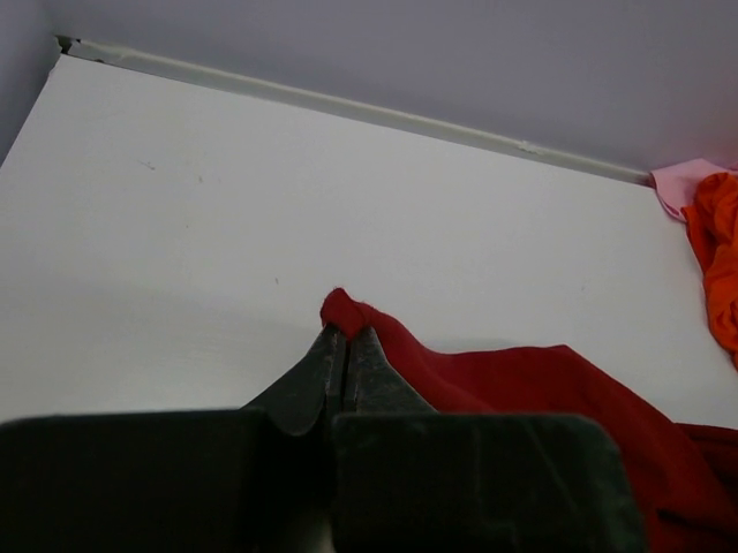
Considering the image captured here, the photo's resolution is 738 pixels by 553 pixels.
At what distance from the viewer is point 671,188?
2.158 ft

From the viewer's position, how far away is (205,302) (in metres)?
0.427

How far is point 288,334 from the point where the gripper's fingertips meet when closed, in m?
0.295

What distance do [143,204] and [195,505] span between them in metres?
0.487

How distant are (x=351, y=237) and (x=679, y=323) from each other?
0.427 meters

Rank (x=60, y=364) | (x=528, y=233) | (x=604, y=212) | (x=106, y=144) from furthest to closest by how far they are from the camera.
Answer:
(x=604, y=212) > (x=528, y=233) > (x=106, y=144) > (x=60, y=364)

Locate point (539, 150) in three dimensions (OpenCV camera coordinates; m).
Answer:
(0.241, -0.192, 0.648)

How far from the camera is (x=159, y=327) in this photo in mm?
407

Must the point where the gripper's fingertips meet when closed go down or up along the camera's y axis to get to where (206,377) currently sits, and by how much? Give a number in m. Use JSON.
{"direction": "down", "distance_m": 0.067}

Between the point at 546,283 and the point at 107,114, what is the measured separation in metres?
0.534

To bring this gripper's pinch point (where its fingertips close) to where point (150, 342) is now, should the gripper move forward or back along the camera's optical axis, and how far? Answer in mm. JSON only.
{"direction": "forward", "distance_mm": 250}

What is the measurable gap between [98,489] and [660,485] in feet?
1.545

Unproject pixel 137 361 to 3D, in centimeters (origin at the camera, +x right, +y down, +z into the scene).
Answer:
(-20.4, 6.8, 39.0)

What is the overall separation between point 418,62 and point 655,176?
0.400 metres

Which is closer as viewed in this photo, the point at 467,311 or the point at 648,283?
the point at 467,311

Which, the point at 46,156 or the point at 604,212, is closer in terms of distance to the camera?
the point at 46,156

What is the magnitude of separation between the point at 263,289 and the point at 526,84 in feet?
1.359

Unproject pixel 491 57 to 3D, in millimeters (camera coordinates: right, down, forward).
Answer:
(143, -270, 535)

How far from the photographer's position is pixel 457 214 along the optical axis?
0.549 m

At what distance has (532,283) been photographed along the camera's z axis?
20.94 inches

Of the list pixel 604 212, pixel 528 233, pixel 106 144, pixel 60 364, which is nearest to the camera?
pixel 60 364

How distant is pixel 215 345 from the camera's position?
1.352ft

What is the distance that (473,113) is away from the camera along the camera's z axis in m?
0.609

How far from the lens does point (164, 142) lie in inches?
19.42

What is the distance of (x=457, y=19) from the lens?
49.6cm

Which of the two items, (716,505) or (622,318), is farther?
(622,318)

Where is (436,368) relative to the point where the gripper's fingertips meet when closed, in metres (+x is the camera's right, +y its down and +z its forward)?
(0.062, 0.058, 0.247)
